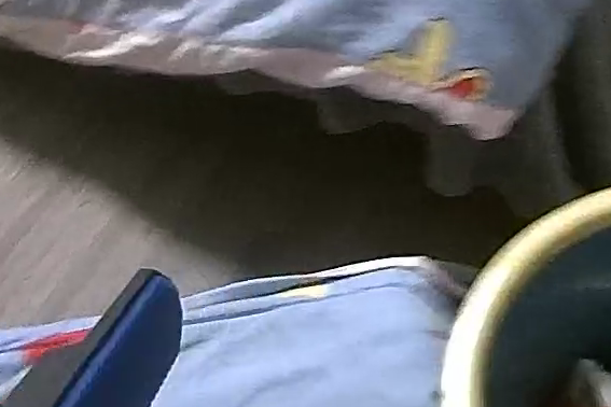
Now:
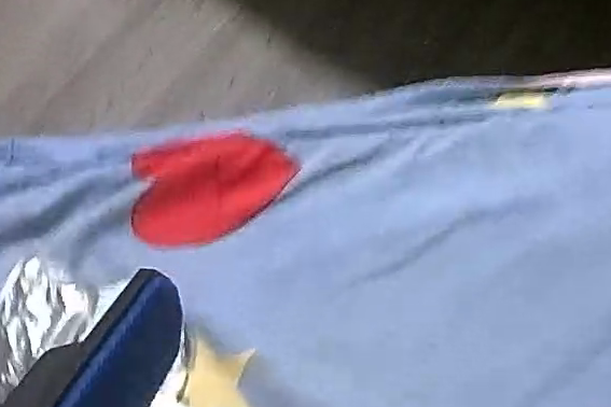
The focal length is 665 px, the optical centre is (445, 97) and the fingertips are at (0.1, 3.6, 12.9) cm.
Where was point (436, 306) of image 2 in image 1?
out of view
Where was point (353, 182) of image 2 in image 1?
[184, 362]
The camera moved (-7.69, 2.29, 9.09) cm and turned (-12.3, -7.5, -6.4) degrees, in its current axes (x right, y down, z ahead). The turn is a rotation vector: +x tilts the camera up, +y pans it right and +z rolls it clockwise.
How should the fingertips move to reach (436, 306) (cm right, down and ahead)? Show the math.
Match in image 1: out of view, so can't triangulate
Depth ≈ 26.9 cm
Right of the camera ≈ -0.4 cm
Down from the camera ≈ 8.7 cm
From the fingertips = (right, down, depth) - fingertips = (-0.4, 8.7, 26.9) - (0.1, 3.6, 12.9) = (-0.5, 5.1, 14.0) cm
Would the fingertips close on that exact spot? no
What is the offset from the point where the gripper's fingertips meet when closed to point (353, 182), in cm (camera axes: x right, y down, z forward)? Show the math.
Match in image 1: (184, 362)
Lens distortion: too large to triangulate
Depth ≈ 30.7 cm
Right of the camera = (x - centre x) × depth / focal length = (353 - 445) × 30.7 / 665 = -4.2 cm
Down from the camera = (y - centre y) × depth / focal length = (182 - 97) × 30.7 / 665 = 3.9 cm
From the fingertips = (right, down, depth) - fingertips = (-4.2, 3.9, 30.7) - (0.1, 3.6, 12.9) = (-4.3, 0.3, 17.8) cm
Would the fingertips close on that exact spot? no
